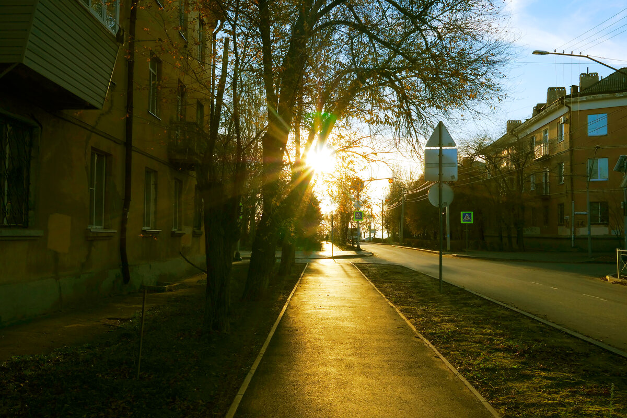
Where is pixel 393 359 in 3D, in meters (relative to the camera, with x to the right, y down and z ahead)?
(1.04, 1.95, 6.45)

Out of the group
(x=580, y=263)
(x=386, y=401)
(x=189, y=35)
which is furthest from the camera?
(x=580, y=263)

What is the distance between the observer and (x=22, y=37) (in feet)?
23.8

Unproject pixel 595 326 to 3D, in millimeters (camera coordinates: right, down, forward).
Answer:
(5095, 2126, 8969)

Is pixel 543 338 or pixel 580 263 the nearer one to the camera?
pixel 543 338

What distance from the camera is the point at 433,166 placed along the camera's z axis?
1275 cm

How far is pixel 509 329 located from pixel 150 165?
429 inches

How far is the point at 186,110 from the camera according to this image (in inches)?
591

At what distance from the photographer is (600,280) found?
60.3 ft

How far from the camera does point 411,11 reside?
11.6 meters

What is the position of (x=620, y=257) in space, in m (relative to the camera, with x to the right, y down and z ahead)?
(11.34, 1.79, 18.36)

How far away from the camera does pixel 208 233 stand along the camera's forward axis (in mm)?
7910

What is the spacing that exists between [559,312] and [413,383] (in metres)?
6.61

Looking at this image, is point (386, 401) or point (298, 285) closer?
point (386, 401)

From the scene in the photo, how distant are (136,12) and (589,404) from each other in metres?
12.6

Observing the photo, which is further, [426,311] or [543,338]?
[426,311]

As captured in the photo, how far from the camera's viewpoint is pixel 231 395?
16.6 feet

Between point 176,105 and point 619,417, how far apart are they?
9.49 metres

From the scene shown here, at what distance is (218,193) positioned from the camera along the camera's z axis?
7855mm

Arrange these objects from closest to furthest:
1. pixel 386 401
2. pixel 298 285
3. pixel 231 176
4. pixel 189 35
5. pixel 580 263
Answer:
pixel 386 401 < pixel 231 176 < pixel 189 35 < pixel 298 285 < pixel 580 263

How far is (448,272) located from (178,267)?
11.1m

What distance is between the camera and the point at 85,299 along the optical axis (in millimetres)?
10461

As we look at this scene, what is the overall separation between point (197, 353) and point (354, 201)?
11.3 m
